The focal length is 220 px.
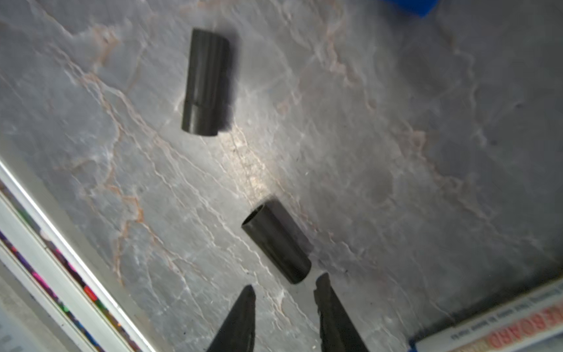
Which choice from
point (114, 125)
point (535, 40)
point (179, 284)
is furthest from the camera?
point (179, 284)

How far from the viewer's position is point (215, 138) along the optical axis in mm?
97

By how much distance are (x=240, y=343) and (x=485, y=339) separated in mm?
100

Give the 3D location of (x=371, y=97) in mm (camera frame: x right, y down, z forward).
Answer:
(34, -28, 81)

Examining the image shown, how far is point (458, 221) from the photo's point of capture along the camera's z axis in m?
0.088

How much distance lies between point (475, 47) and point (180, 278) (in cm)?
16.2

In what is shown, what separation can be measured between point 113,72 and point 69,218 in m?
0.088

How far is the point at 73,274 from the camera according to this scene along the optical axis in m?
0.144

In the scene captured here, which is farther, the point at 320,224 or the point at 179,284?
the point at 179,284

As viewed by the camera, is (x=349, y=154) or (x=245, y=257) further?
(x=245, y=257)

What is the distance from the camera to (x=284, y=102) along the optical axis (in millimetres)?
87

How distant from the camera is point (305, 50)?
81mm

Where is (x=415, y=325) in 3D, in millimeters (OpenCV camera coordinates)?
(65, 67, 105)

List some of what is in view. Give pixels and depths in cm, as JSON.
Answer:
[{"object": "grey table", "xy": [410, 153], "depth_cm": 8.5}, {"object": "black cap", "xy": [276, 243], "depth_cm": 9.8}]

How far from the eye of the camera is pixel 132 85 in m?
0.097

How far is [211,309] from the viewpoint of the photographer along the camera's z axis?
127mm

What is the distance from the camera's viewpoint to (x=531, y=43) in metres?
0.069

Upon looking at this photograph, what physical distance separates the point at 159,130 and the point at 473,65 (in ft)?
0.411
